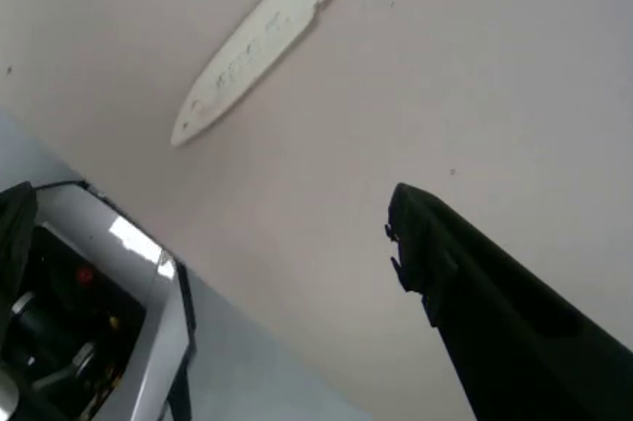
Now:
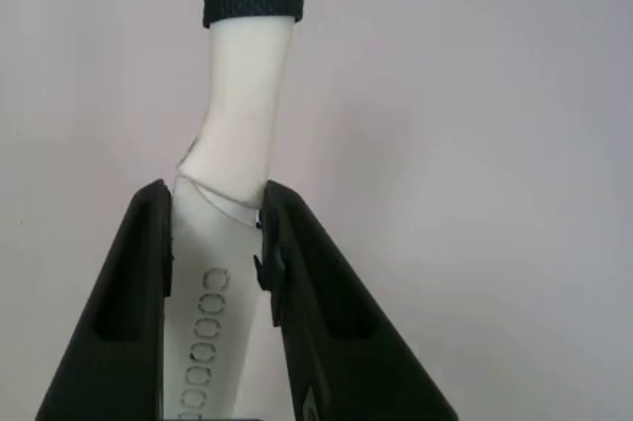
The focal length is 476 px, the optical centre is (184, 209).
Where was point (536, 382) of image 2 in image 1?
out of view
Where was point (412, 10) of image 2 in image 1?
out of view
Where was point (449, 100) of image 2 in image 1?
out of view
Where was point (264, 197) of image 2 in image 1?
on the gripper
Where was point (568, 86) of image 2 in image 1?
out of view
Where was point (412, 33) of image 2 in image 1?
out of view
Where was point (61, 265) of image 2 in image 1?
out of view
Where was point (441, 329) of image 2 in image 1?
out of view
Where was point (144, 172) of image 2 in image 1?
out of view
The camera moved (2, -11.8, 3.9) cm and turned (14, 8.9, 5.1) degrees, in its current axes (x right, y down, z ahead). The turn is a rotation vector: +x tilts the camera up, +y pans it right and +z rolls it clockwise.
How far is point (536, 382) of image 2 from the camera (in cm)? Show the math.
Same point in image 1: out of view, so can't triangulate
Estimated depth ≈ 20.7 cm
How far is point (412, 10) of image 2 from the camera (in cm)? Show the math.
Same point in image 1: out of view, so can't triangulate
Estimated depth ≈ 26.5 cm
